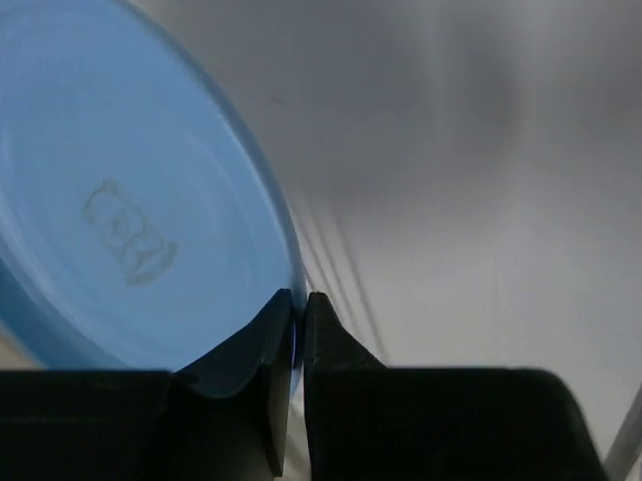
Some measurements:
Compared with the spot at pixel column 125, row 64, the spot at pixel column 585, row 312 is farther from the lens by 12.0 cm.
The depth of the spot at pixel column 593, row 257 is 21.8 cm.
From the lens, the spot at pixel column 599, row 377 is about 27.5 cm away.
The distance from the spot at pixel column 275, row 69 to the spot at pixel column 599, row 377 is 27.6 cm.
The direct distance between the spot at pixel column 585, row 312 and the spot at pixel column 125, row 64 works out to 25.7 cm.
Looking through the camera, the spot at pixel column 275, row 69 is about 22.4 cm away.
The spot at pixel column 587, row 420 has a depth from the camera of 30.8 cm.
Seen from the camera, the spot at pixel column 352, row 8 lies at a depth of 18.7 cm.
